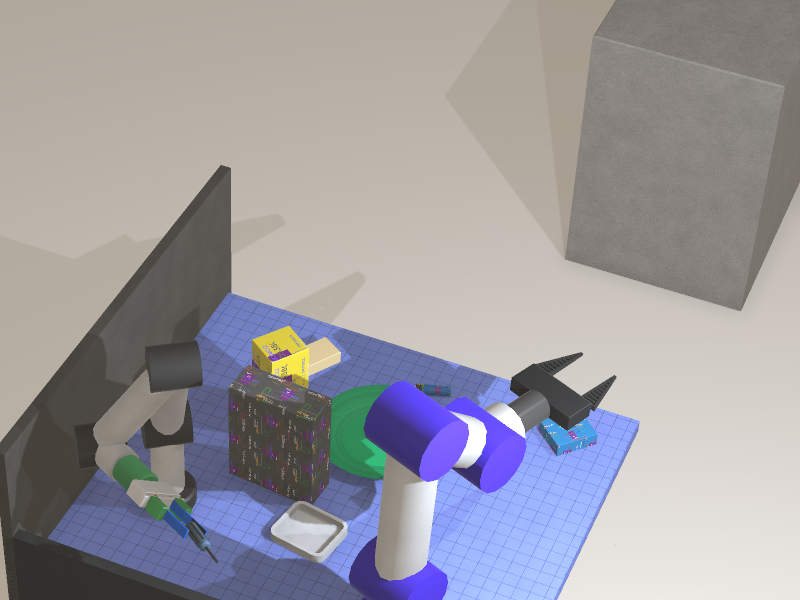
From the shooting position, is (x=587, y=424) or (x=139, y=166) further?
(x=139, y=166)

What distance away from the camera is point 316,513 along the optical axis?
12.474 ft

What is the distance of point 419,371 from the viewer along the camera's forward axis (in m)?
4.095

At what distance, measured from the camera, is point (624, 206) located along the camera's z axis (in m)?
5.346

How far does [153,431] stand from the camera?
12.020 feet

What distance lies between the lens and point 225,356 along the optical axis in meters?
4.102

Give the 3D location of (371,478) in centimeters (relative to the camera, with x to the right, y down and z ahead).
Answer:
(-5.0, 31.3, 388.3)

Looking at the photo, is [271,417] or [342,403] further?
[342,403]

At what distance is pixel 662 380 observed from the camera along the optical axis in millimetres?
5208

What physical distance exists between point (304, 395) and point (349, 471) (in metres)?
0.201

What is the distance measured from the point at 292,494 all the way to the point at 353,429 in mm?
203

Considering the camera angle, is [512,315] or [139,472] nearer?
[139,472]

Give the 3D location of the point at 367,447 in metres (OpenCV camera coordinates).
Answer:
(-0.058, 0.262, 3.934)

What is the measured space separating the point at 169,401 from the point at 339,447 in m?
0.483

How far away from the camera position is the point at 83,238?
550.2 cm

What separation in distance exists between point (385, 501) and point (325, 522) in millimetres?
414

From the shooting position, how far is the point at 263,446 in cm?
378.7

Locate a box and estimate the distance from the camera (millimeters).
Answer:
(567, 439), 3940 millimeters

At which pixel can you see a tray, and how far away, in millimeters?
(309, 531), 3777 millimeters
